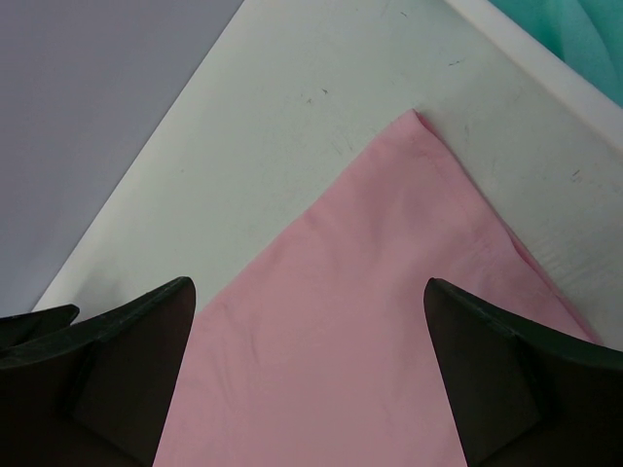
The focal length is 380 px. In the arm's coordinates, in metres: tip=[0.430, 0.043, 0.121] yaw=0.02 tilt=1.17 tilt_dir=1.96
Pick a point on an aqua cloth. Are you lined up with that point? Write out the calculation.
Aqua cloth: at (580, 29)
Where the gripper would land if lowered vertically: (425, 286)
Gap right in the image ≈ 0.094 m
Gap up in the image ≈ 0.109 m
Image right, in the arm's axes = (cos(yaw), sin(yaw)) = (cos(0.02), sin(0.02)) = (1.000, 0.020)
Image up, in the arm's axes = (-sin(yaw), cos(yaw)) = (-0.020, 1.000)
Move = gap right * image right + gap up * image up = 0.094 * (1.000, 0.020) + 0.109 * (-0.020, 1.000) = (0.092, 0.111) m
Goal = tip + move = (0.430, 0.043) + (0.092, 0.111) = (0.522, 0.154) m
Length of the move = sqrt(0.092^2 + 0.111^2) = 0.144 m
Lined up (within 0.02 m)? 0.144 >= 0.02, so no
